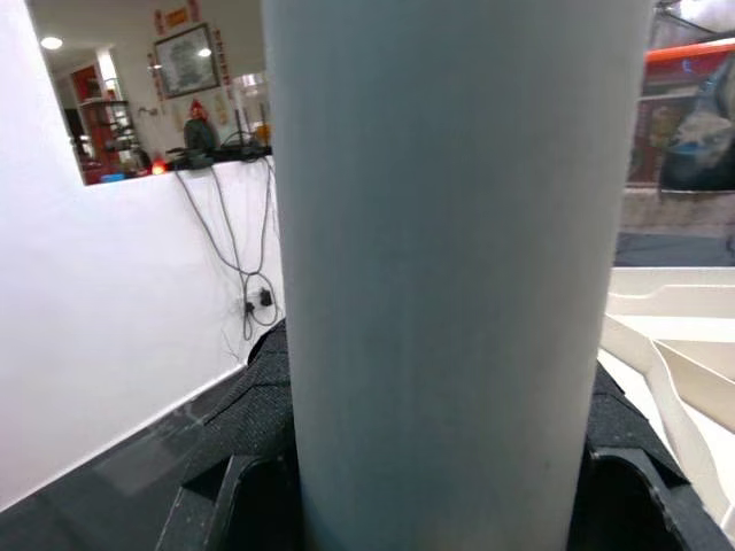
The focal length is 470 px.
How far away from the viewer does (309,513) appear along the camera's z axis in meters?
0.06

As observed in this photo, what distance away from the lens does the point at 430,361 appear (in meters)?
0.05

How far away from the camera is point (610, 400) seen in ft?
0.24

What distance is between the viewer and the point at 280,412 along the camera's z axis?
0.222 ft

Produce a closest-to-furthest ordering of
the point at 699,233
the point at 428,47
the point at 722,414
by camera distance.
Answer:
the point at 428,47, the point at 722,414, the point at 699,233

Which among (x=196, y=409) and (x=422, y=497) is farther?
(x=196, y=409)

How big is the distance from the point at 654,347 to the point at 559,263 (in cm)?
36.1

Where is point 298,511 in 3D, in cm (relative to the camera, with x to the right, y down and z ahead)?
(-0.9, 3.3, 6.5)

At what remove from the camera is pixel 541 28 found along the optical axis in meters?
0.04

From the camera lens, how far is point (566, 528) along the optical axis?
6.4 cm

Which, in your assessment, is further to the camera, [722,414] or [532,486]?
[722,414]

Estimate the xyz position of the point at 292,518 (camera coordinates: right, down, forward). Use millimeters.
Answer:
(-10, 34, 65)

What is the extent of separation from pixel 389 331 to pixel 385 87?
0.03 meters

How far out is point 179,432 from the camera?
0.39 metres

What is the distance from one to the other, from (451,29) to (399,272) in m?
0.02

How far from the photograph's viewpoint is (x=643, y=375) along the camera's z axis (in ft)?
1.14

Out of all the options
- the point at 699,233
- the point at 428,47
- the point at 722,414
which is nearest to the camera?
the point at 428,47

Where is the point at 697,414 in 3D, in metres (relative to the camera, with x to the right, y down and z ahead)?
(0.228, 0.097, 0.313)

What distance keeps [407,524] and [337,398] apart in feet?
0.06

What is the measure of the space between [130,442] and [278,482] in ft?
1.25

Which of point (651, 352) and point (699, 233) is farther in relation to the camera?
point (699, 233)

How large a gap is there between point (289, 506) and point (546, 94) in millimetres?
60

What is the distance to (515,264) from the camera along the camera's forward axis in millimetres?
49
